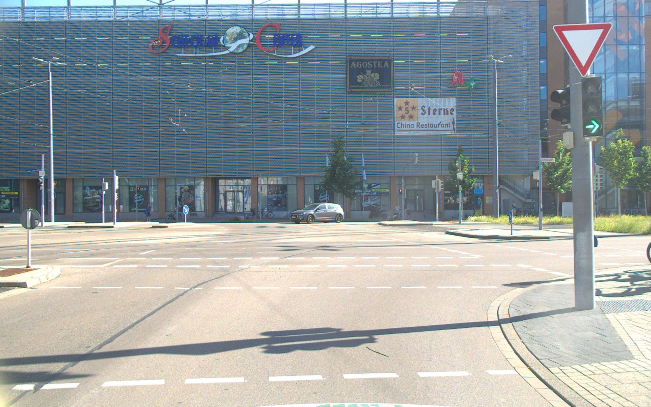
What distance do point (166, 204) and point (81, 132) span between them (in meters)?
12.4

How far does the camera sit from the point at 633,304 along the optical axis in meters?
7.98

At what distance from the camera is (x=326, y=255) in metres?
15.5

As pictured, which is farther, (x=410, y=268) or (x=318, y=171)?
(x=318, y=171)

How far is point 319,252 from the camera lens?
53.1ft

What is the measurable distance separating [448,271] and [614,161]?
3856 centimetres

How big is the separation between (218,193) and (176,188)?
4.81 meters

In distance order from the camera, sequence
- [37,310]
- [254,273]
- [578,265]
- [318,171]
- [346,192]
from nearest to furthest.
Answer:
1. [37,310]
2. [254,273]
3. [578,265]
4. [346,192]
5. [318,171]

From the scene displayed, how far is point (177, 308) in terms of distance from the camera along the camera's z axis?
7.98 m

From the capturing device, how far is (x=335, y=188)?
207ft

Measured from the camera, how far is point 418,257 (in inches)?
591

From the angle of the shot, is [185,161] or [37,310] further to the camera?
[185,161]

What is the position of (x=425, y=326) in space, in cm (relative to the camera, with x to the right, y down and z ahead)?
(122, 154, 701)

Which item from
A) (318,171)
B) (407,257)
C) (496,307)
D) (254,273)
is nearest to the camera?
(496,307)

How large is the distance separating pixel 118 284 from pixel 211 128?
54.5 m

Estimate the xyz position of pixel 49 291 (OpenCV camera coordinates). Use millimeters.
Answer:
(-4644, 1431, 9034)

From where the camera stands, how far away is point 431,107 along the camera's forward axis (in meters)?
62.3

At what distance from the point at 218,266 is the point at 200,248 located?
475 cm

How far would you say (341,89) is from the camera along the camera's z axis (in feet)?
231

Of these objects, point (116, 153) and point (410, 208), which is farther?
point (116, 153)

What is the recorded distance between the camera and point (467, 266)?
43.5 feet

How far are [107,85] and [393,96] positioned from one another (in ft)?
113

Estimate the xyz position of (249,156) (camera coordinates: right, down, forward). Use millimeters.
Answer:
(-9286, -4775, 62666)
